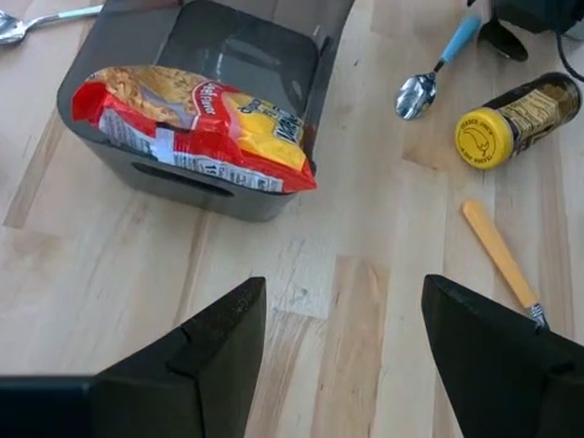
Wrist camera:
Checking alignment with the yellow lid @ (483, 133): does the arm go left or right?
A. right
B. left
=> A
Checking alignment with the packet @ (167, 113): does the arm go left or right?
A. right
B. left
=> B
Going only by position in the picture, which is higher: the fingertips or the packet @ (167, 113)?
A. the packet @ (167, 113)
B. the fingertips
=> A
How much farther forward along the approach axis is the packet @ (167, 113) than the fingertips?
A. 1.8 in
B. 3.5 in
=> B
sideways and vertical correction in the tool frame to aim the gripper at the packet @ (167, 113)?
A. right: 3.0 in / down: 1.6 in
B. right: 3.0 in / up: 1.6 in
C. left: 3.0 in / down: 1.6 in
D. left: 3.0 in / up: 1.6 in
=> D
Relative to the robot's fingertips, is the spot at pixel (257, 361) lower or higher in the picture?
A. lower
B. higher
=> A
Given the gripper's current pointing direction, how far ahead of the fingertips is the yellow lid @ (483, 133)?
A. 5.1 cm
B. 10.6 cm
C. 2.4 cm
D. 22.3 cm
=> D
